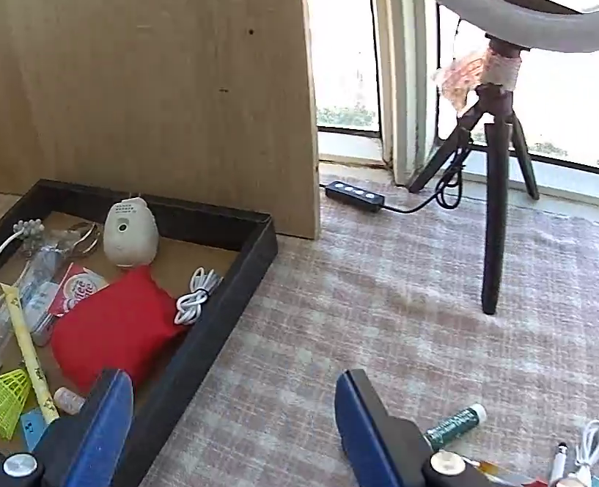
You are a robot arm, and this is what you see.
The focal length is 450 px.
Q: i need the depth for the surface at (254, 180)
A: approximately 44.8 centimeters
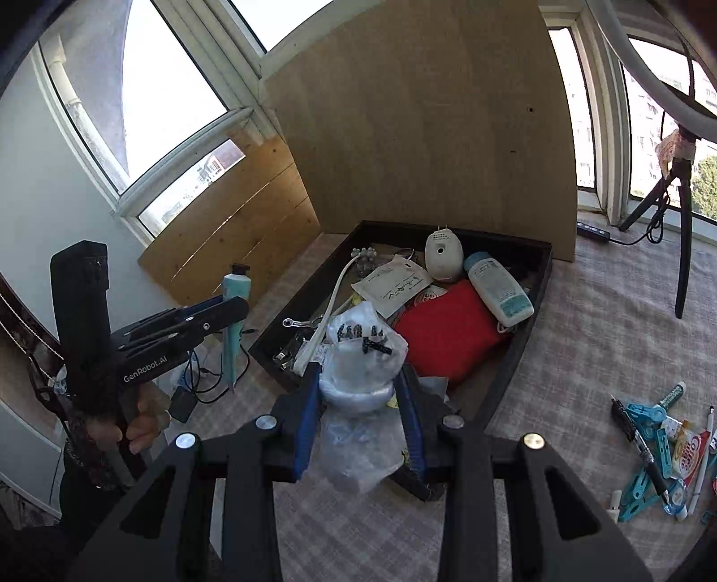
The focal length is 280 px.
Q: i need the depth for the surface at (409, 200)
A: approximately 44.1 centimeters
